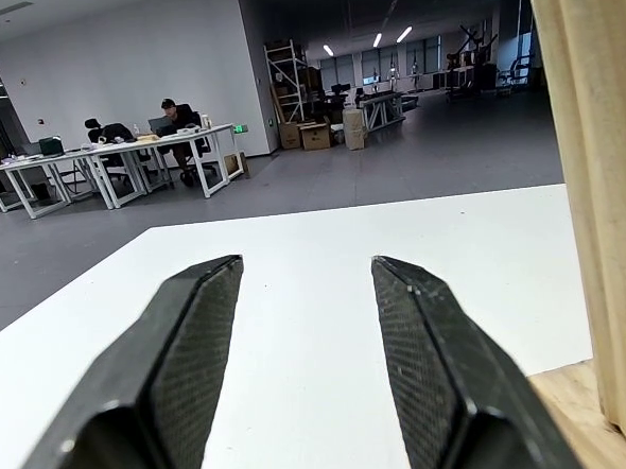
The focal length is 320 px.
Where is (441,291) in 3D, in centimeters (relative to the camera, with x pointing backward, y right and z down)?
(-6.8, 2.7, 1.2)

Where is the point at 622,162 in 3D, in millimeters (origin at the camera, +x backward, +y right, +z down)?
(-103, 99, -23)

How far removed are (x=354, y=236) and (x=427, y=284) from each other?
0.37 m

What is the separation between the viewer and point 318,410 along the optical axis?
204mm

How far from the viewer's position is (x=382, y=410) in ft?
0.65

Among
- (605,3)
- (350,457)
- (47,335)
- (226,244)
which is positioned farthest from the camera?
(226,244)

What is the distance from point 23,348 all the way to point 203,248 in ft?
0.76

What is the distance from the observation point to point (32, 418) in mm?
240

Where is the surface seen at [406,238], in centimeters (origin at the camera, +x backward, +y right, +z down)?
(-40.9, 12.0, 0.5)

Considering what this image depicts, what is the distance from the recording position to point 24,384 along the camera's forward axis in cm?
27.8

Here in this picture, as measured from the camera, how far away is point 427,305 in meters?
0.06

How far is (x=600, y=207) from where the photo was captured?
113 mm

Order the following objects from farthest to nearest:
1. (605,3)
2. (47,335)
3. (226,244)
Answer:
(226,244)
(47,335)
(605,3)

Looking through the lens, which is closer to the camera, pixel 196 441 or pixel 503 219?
pixel 196 441

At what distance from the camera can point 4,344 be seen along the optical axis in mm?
339

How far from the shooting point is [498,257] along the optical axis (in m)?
0.34

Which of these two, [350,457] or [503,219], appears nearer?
[350,457]

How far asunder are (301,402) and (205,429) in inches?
6.31

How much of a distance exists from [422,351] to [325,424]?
6.45 inches

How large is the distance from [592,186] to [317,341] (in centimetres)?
20.6

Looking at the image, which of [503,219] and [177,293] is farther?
[503,219]

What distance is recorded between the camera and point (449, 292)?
0.07 m

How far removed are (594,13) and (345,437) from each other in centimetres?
21.5
